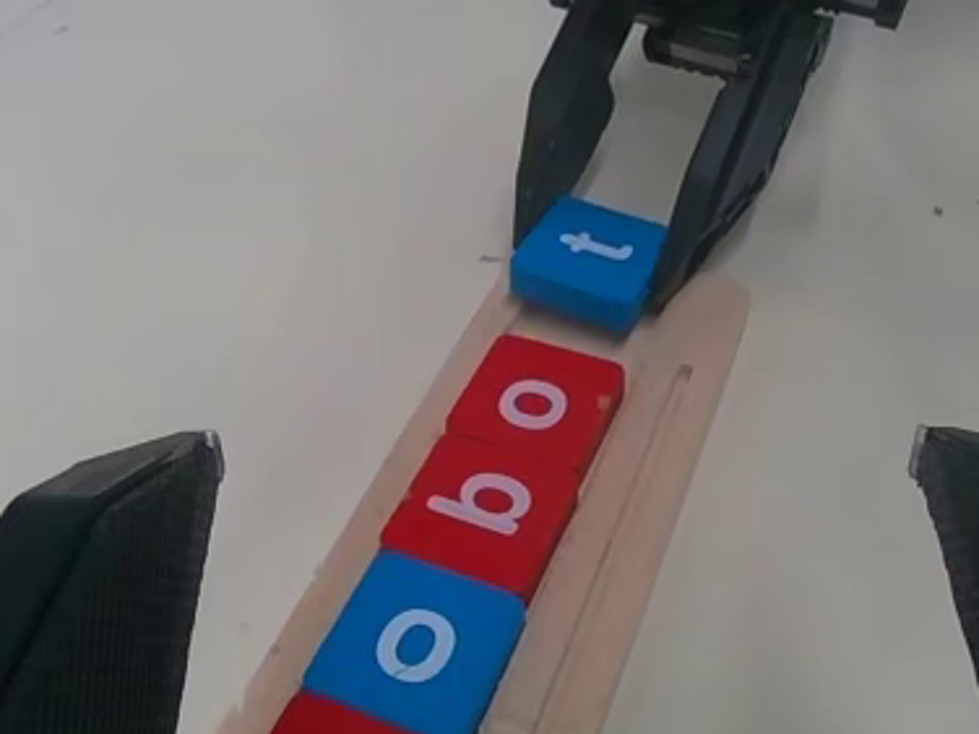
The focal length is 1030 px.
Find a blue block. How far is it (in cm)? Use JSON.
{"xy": [420, 646], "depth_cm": 18.0}
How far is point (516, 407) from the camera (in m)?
0.218
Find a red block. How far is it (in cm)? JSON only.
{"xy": [482, 511], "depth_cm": 20.0}
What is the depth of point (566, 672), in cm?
18.1
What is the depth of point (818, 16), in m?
0.245
